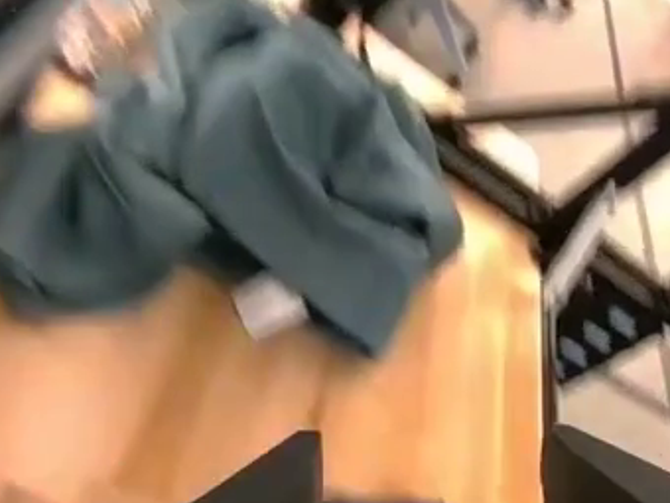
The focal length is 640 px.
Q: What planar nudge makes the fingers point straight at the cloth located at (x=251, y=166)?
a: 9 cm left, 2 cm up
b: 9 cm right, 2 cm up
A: a
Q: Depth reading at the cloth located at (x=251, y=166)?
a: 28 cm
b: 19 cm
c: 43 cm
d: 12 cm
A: c
